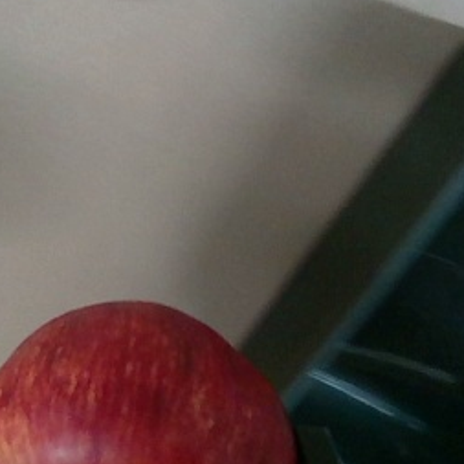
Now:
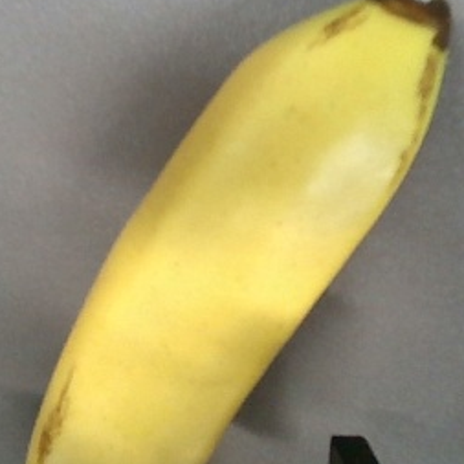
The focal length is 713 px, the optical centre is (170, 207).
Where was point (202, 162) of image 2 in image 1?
out of view
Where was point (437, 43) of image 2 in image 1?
out of view
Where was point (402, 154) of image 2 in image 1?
out of view
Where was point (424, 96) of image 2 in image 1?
out of view
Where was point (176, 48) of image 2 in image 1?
out of view
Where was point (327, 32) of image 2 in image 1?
out of view
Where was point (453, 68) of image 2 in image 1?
out of view
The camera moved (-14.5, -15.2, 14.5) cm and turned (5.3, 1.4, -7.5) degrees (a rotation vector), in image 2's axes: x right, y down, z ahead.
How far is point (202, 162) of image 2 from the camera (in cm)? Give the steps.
Match in image 1: out of view, so can't triangulate
Depth ≈ 12.2 cm
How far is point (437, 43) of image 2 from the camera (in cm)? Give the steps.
Match in image 1: out of view, so can't triangulate
Depth ≈ 11.5 cm
